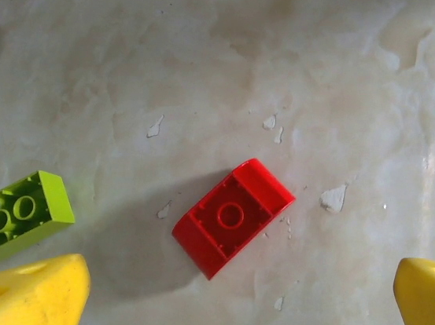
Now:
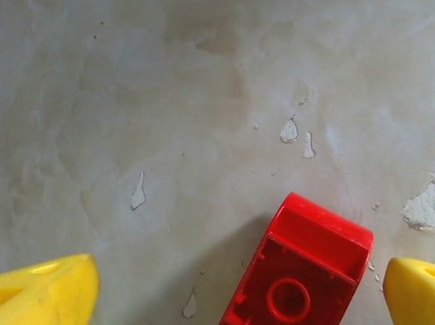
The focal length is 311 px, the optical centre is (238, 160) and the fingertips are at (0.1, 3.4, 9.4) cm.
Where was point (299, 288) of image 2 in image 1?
[239, 210]
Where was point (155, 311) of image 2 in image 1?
[138, 207]
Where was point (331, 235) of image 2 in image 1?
[270, 187]
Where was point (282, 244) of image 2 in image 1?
[239, 181]
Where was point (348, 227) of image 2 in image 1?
[281, 188]
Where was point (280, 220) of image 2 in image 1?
[242, 168]
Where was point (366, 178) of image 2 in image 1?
[306, 168]
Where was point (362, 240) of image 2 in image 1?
[286, 197]
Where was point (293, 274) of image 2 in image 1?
[238, 201]
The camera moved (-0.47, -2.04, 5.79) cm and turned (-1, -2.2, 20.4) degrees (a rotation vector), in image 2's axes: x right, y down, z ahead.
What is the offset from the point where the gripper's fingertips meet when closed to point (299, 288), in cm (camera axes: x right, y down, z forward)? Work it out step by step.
Same point in image 1: (239, 210)
Lens distortion: small
Without the rotation = (239, 210) rotated by (1, 2.2, -20.4) degrees = (267, 199)
Disparity in y = 199 − 288 = -89 px
Pixels from centre = 199 − 160 = 39 px
Depth = (focal length × move down − pixels from centre × move ahead) / disparity = (311 × (-2.04) − 39 × 5.79) / (-89) = (-634.44 − 225.81) / (-89) = -860.25 / (-89) = 9.7 cm
Right of the camera = (x − centre x) × depth / focal length = (299 − 238) × 9.7 / 311 = 1.9 cm
Down from the camera = (y − centre y) × depth / focal length = (288 − 160) × 9.7 / 311 = 4.0 cm
Offset = (right, down, depth) − fingertips = (1.9, 4.0, 9.7) − (0.1, 3.4, 9.4) = (1.8, 0.6, 0.3) cm
Would the fingertips close on that exact spot? yes
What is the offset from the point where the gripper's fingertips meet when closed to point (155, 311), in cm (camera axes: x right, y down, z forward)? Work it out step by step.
Same point in image 1: (138, 207)
Lens distortion: small
Without the rotation = (138, 207) rotated by (1, 2.2, -20.4) degrees = (172, 230)
Disparity in y = 230 − 311 = -81 px
Pixels from centre = 230 − 160 = 70 px
Depth = (focal length × move down − pixels from centre × move ahead) / disparity = (311 × (-2.04) − 70 × 5.79) / (-81) = (-634.44 − 405.3) / (-81) = -1039.74 / (-81) = 12.8 cm
Right of the camera = (x − centre x) × depth / focal length = (155 − 238) × 12.8 / 311 = -3.4 cm
Down from the camera = (y − centre y) × depth / focal length = (311 − 160) × 12.8 / 311 = 6.2 cm
Offset = (right, down, depth) − fingertips = (-3.4, 6.2, 12.8) − (0.1, 3.4, 9.4) = (-3.5, 2.8, 3.4) cm
Would the fingertips close on that exact spot? no
